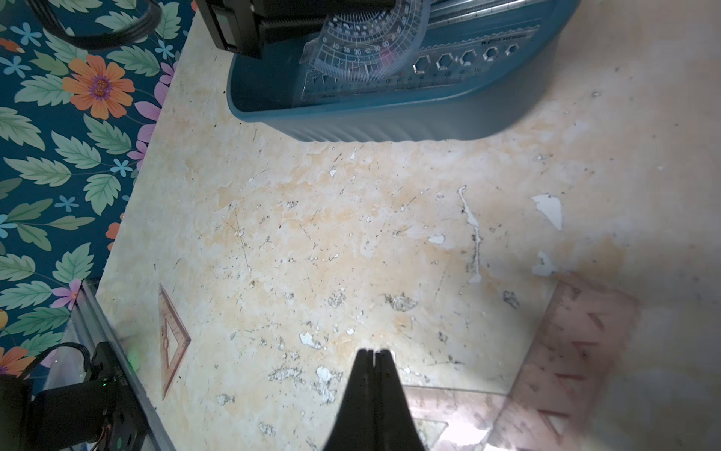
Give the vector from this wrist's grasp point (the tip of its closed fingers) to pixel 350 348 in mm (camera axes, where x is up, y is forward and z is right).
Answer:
(-35, 86, -15)

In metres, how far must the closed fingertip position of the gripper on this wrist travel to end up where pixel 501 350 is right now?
0.082

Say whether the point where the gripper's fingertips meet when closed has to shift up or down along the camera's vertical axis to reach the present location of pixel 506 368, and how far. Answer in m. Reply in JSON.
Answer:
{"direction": "down", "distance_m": 0.023}

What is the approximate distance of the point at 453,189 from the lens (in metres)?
0.165

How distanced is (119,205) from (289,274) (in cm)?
55.4

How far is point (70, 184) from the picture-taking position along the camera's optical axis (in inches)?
18.70

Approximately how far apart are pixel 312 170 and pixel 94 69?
55.7 cm

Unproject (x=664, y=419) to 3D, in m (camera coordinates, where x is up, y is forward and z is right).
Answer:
(-0.076, 0.103, 0.120)

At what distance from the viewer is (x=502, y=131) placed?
0.157 metres

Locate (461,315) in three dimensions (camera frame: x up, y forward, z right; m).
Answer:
(-0.053, 0.149, 0.053)

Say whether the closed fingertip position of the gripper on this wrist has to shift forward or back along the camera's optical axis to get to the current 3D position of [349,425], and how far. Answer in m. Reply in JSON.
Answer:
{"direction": "back", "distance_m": 0.034}

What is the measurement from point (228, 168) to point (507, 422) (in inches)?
13.70

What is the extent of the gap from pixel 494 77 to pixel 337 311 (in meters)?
0.168

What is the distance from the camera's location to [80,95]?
46.2cm

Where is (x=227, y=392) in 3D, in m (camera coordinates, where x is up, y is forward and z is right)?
(-0.152, 0.238, -0.136)

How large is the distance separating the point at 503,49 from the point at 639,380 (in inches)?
6.96

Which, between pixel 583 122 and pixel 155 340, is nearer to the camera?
pixel 583 122

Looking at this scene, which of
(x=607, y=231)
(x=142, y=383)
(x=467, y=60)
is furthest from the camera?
(x=142, y=383)

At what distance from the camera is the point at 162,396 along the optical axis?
0.290m

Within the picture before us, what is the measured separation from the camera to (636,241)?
117 millimetres

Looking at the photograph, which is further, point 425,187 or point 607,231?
point 425,187

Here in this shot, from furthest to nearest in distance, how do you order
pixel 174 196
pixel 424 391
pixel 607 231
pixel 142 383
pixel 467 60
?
pixel 174 196 > pixel 142 383 > pixel 467 60 > pixel 424 391 > pixel 607 231

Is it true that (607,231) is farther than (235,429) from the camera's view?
No

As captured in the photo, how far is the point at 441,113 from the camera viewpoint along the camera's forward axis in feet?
0.430

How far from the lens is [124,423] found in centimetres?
30.0

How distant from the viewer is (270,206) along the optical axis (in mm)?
259

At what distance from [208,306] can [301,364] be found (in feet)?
0.493
